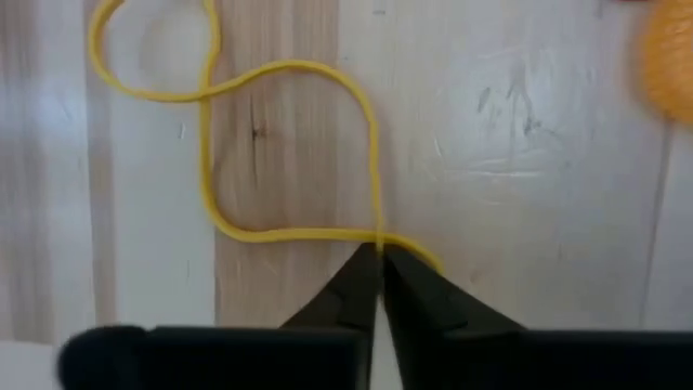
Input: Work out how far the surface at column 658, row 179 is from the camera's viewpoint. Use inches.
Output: 3.7
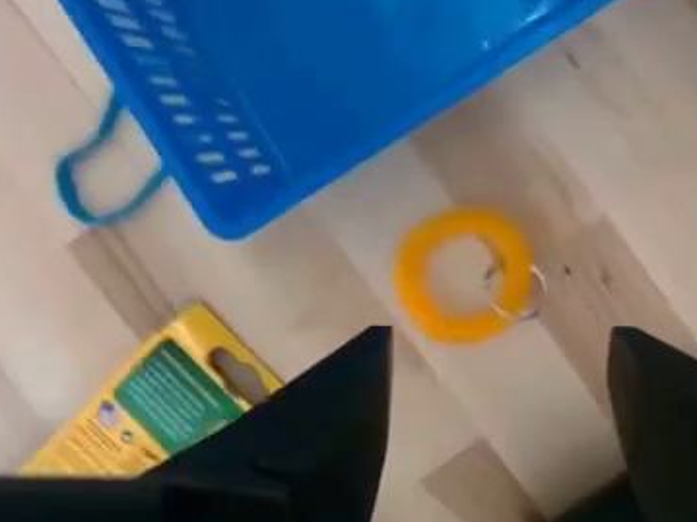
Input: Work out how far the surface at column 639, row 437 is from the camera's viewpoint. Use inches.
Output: 3.4
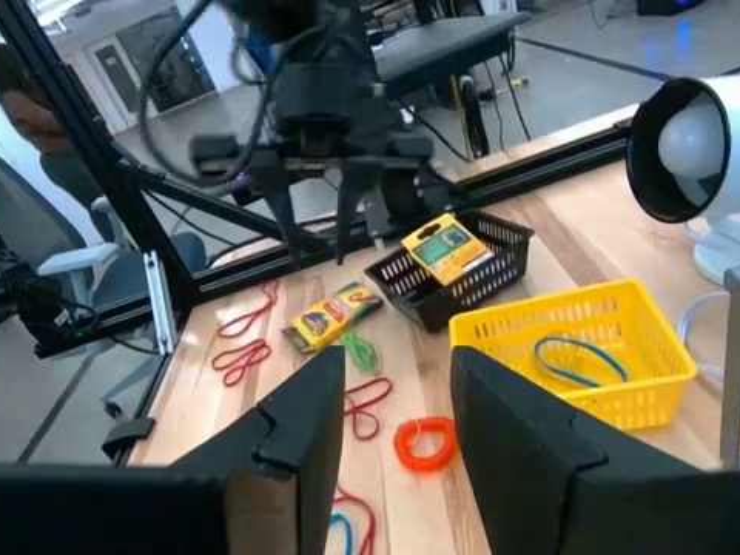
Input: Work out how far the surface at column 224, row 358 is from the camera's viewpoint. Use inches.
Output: 24.4
